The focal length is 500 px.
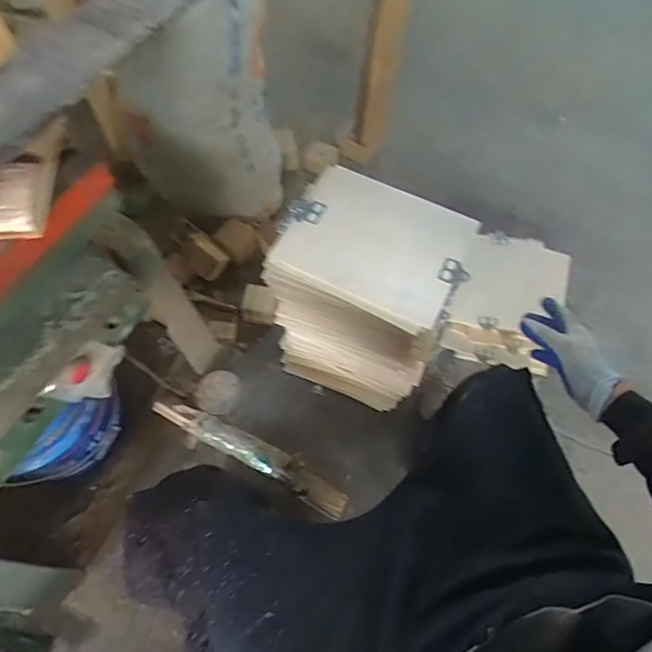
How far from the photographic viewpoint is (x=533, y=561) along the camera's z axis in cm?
56.0

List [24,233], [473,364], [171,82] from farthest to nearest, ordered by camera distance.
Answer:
1. [473,364]
2. [171,82]
3. [24,233]

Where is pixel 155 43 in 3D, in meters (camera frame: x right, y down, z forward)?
(-0.381, -0.633, 1.111)

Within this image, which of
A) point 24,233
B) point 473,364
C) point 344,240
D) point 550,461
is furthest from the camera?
point 473,364

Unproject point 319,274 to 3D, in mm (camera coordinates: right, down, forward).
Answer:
(-11, -93, 901)

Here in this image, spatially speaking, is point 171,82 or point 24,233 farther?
point 171,82

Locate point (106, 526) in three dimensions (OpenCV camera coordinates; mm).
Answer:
(-532, 483, 1198)

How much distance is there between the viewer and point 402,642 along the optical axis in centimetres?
51.2

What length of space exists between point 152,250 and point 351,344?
0.469 m

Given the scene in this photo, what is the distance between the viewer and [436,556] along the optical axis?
581 millimetres

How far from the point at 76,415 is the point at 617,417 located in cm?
90.6

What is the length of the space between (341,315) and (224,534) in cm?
54.4

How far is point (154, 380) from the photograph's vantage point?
1177mm

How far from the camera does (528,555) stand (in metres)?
0.565

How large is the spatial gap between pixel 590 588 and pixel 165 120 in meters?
1.287

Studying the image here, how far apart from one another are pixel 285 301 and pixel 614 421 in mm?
664

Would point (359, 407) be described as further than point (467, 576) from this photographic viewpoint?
Yes

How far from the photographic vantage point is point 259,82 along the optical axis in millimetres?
1362

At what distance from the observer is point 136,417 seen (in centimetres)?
119.6

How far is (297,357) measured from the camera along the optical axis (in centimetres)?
131.5

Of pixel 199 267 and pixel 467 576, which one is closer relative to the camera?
pixel 467 576

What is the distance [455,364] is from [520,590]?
0.874m

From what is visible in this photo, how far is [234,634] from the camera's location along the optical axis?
478 mm
